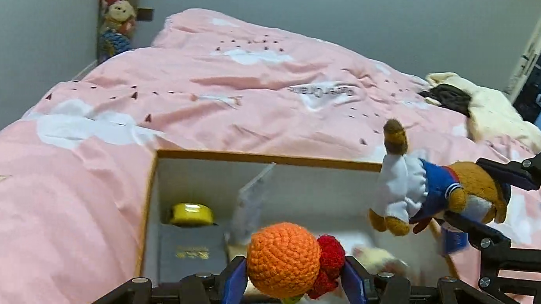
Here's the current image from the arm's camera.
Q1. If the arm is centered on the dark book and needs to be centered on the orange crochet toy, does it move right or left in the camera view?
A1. Right.

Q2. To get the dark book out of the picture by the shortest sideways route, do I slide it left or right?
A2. Left.

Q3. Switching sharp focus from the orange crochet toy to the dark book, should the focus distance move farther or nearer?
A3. Farther.

